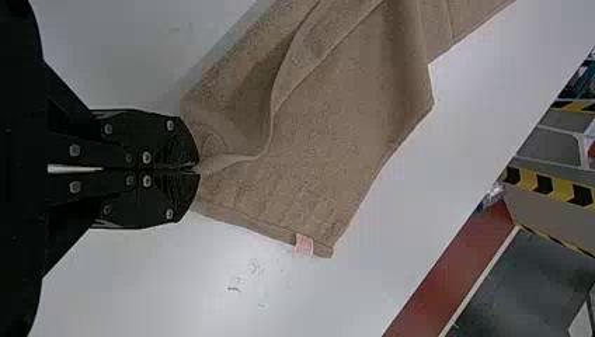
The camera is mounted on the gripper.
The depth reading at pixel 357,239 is 42.4 centimeters.
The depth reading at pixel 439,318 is 255.3 centimeters.
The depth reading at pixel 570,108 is 207.6 centimeters.
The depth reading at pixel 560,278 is 385.4 centimeters.
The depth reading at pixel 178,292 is 31.6 centimeters.
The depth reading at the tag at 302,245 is 36.9 centimeters.
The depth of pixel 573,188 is 181.0 centimeters.
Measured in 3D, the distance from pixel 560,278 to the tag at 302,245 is 497.8 centimeters.
